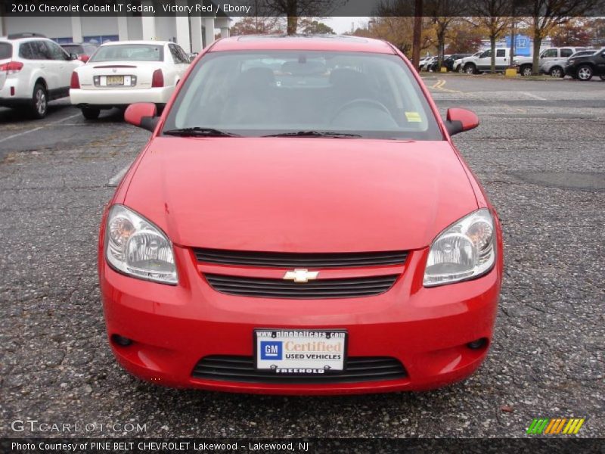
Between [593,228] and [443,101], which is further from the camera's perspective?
[443,101]

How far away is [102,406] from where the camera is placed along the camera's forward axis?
7.87 feet

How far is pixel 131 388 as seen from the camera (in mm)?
2529

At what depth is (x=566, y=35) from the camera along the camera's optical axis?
47188 millimetres

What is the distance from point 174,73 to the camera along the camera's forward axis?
11.3 m

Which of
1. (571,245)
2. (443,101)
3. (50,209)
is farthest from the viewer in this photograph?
(443,101)

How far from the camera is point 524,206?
17.9 ft

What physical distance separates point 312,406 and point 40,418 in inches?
42.3

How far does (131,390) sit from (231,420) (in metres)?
0.49

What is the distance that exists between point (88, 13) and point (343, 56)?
113 feet

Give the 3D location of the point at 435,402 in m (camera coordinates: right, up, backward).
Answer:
(0.55, -0.73, -2.45)

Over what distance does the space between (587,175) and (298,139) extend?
4.98 metres

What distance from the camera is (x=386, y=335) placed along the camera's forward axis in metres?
2.02

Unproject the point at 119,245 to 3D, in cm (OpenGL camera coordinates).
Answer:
(-70, -7, -226)

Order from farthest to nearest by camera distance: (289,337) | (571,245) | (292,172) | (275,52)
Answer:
(571,245)
(275,52)
(292,172)
(289,337)

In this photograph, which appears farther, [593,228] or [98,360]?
[593,228]

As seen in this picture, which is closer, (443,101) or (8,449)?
(8,449)

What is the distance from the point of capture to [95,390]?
8.25 feet

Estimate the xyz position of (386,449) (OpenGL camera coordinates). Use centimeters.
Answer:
(31, -82, -217)

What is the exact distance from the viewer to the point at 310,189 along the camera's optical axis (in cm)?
241

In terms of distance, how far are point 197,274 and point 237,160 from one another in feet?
2.51

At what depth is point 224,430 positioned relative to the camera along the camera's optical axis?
227 centimetres

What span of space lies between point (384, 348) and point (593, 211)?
403cm
